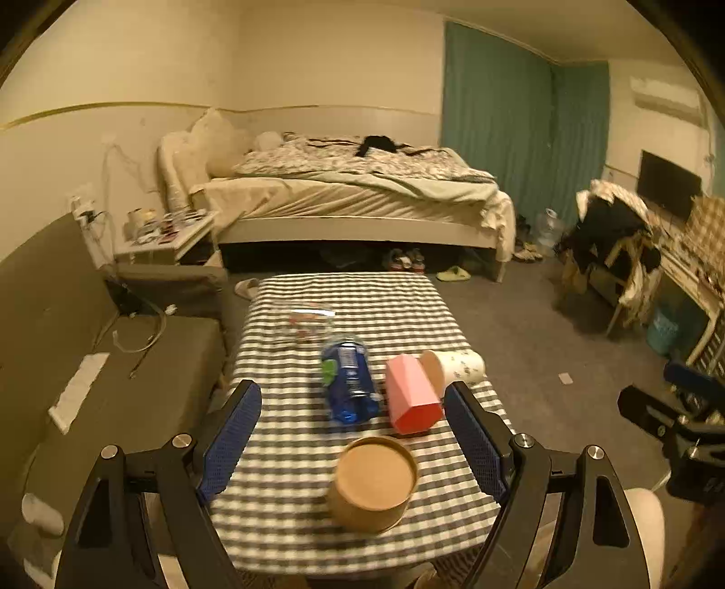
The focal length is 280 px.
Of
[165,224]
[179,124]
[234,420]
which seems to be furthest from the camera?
[179,124]

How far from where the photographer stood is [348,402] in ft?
1.00

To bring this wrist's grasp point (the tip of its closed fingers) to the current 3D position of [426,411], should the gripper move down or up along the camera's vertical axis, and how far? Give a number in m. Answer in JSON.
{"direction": "down", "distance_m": 0.084}

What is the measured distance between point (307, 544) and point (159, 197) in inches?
66.97

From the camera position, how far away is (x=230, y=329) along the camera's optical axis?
91.8cm

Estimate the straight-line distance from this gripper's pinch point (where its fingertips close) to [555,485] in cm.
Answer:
9.9

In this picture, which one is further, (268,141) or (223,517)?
(268,141)

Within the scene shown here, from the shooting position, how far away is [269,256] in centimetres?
184.1

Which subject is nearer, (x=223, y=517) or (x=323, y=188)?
(x=223, y=517)

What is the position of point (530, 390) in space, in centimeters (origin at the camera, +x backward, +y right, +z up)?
(-98.6, 76.7, -34.5)

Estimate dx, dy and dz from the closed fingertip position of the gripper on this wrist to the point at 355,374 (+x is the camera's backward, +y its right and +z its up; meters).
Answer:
(-0.197, 0.005, -0.041)

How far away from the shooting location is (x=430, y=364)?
14.07 inches

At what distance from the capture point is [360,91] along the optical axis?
2180 mm

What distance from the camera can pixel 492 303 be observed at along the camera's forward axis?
5.015ft

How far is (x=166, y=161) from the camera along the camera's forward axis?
3.631 ft

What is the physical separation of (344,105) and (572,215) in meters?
2.82

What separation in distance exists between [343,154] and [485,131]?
194.9 centimetres

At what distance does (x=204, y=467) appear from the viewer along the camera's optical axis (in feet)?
0.20

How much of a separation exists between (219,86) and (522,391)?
3.00 m

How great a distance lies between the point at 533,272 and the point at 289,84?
2906 millimetres

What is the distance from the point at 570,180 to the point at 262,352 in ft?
12.00

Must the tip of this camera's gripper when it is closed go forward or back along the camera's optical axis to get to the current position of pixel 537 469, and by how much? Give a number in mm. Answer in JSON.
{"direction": "back", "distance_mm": 76}

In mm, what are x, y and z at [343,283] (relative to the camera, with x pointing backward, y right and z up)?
(-622, -19, 60)

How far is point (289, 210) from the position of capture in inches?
56.18

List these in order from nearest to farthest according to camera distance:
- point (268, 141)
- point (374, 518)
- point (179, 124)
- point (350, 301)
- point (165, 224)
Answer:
1. point (374, 518)
2. point (350, 301)
3. point (165, 224)
4. point (179, 124)
5. point (268, 141)

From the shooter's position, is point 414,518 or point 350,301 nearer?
point 414,518

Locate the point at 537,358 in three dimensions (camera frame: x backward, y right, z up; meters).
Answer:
(-1.146, 0.919, -0.236)
